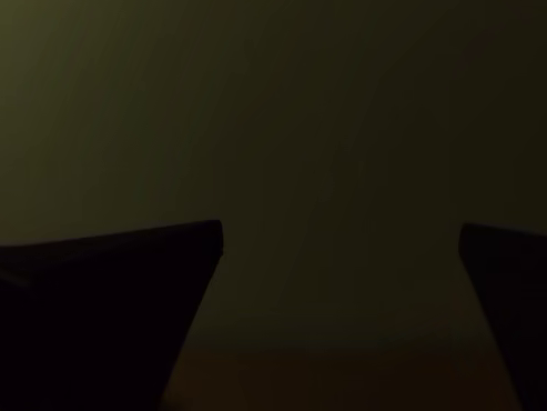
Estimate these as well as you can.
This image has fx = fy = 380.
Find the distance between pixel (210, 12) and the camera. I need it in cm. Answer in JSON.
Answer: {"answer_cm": 64.4}
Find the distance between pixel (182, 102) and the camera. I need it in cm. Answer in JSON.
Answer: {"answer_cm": 66.7}
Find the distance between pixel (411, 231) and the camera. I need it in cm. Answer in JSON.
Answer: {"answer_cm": 60.3}
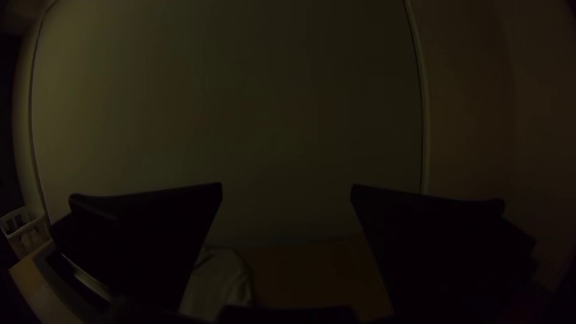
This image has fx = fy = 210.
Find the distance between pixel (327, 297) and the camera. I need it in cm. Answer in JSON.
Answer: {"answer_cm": 30.9}
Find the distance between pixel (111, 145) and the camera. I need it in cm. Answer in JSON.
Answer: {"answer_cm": 48.3}
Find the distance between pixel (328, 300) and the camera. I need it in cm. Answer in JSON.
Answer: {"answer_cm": 30.0}
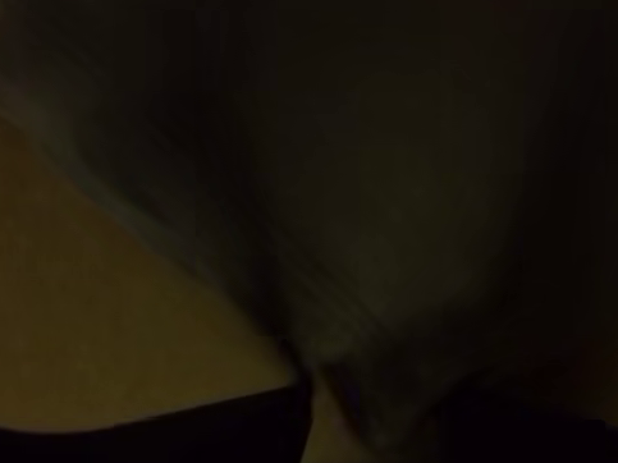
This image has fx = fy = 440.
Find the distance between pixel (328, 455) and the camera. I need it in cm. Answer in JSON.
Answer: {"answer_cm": 11.4}
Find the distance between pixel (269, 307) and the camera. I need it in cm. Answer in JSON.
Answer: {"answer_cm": 9.0}
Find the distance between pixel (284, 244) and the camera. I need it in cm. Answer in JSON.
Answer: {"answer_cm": 8.3}
